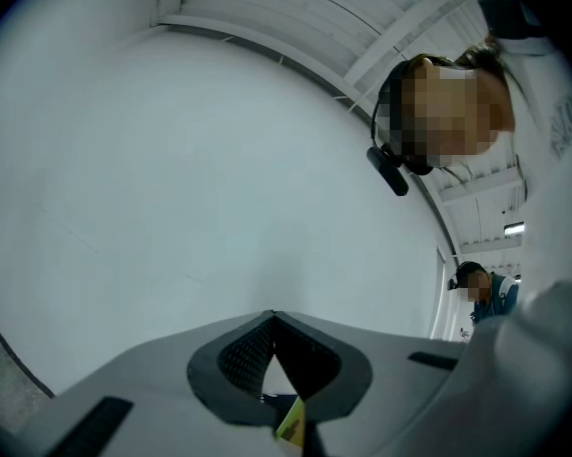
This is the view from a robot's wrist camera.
Give me the direct distance from the spot at (175, 196) to the spot at (180, 216). Give it in mm.

78

hey which is further back, the spot at (279, 150) or the spot at (175, 196)

spot at (279, 150)

Calculate the distance from the spot at (358, 301) to the spot at (295, 161). Give it in mm.

796

How far does the camera sit from the spot at (276, 308) in mm?

520

how much further back is the spot at (358, 301) compared to the spot at (180, 216)
Give it in mm.

277

